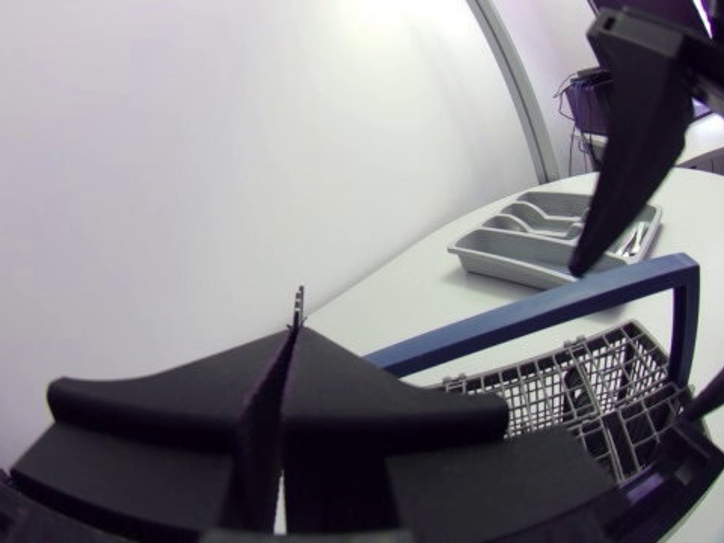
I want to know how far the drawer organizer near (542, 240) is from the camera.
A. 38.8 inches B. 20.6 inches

B

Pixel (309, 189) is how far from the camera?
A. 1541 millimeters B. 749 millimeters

B

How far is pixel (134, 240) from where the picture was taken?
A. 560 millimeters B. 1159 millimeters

A

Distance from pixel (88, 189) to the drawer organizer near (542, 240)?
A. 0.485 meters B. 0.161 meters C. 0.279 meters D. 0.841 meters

D

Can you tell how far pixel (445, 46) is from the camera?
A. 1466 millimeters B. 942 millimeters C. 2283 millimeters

B

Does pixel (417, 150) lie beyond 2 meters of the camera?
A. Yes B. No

B

